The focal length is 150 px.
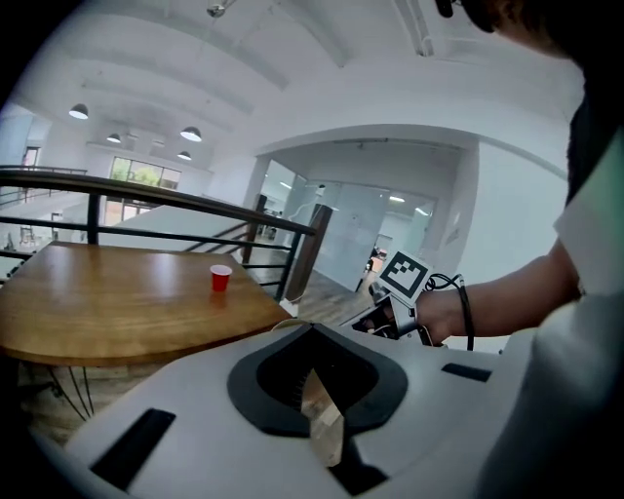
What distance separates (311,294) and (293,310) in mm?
779

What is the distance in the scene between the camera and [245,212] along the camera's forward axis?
875mm

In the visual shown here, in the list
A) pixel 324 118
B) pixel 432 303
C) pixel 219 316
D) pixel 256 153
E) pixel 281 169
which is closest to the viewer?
pixel 432 303

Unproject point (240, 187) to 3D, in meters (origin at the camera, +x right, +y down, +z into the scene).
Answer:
(-1.726, -1.587, 3.254)

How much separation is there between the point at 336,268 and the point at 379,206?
172.4 centimetres

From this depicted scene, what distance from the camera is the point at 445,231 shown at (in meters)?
2.021

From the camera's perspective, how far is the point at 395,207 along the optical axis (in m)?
3.247

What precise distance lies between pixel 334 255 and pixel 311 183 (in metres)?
2.316

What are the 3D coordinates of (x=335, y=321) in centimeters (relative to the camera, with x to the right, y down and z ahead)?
(32.7, 90.7, 183.2)

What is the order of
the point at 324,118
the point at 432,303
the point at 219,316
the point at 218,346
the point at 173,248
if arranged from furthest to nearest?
the point at 173,248, the point at 324,118, the point at 219,316, the point at 218,346, the point at 432,303

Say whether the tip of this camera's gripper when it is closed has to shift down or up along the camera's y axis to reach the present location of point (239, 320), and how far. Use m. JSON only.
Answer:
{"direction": "down", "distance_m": 0.141}

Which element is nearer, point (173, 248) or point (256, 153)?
point (173, 248)

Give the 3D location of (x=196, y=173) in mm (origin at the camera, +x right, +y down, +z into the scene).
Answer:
(-4826, -3316, 4894)

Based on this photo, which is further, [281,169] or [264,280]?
[281,169]

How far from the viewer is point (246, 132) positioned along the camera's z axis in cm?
296.2

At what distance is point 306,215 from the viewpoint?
422.2cm

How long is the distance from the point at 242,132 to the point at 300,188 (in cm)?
232.1

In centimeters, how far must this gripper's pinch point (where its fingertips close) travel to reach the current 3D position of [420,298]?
15.5

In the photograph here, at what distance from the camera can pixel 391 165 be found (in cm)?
259.5

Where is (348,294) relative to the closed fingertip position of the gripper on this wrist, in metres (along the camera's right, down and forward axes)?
(0.749, 0.806, 2.769)

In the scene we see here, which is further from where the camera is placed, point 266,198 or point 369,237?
point 369,237

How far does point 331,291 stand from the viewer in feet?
9.061

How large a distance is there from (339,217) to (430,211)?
6.553ft

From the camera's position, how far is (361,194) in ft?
10.605

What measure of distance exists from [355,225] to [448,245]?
209.3 centimetres

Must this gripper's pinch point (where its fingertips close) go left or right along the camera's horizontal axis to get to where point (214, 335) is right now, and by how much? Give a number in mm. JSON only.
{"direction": "left", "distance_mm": 239}

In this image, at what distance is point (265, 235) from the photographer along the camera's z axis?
15.259 feet
